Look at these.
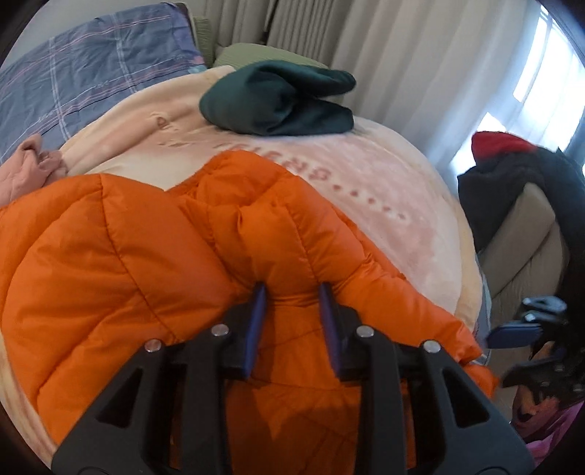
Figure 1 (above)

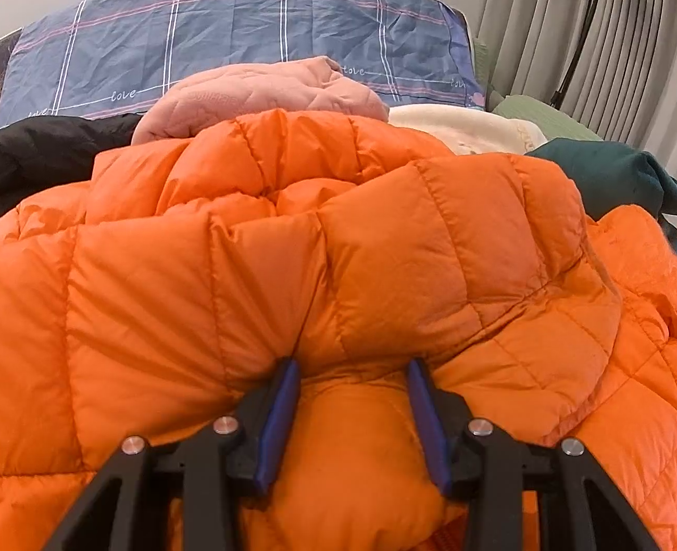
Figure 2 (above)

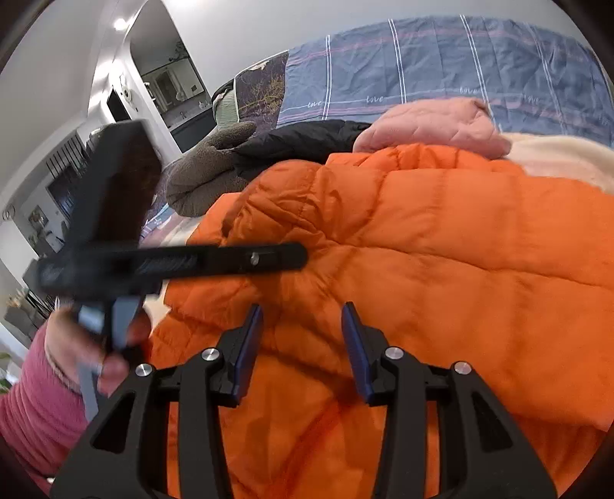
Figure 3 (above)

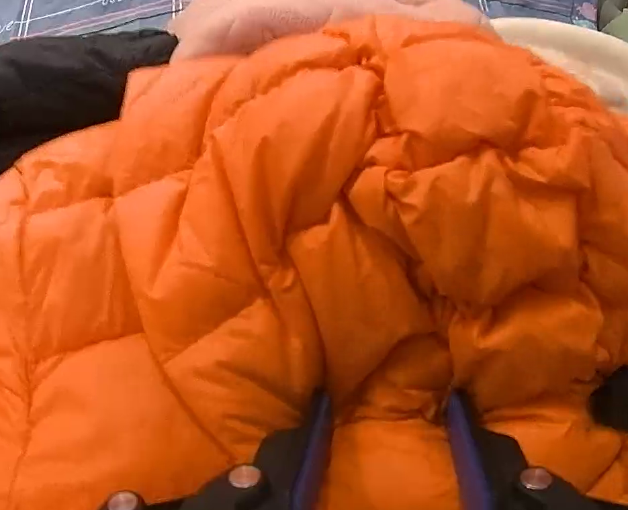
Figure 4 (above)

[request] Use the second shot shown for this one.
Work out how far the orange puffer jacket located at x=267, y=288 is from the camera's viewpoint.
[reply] About 106 mm from the camera.
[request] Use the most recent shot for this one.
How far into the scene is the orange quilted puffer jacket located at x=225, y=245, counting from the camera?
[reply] Approximately 110 mm.
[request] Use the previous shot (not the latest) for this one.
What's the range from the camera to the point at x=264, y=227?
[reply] 158 mm, roughly.
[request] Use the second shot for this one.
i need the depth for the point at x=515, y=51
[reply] That's 952 mm.
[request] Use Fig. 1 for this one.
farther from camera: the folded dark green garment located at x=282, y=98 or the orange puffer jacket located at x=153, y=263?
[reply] The farther one is the folded dark green garment.
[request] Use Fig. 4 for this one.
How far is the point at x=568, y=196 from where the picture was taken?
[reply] 92 mm.
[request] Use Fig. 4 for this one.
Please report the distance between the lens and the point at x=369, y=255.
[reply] The point at x=369, y=255 sits about 105 mm away.
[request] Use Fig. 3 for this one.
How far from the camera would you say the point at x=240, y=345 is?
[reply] Its depth is about 83 mm.
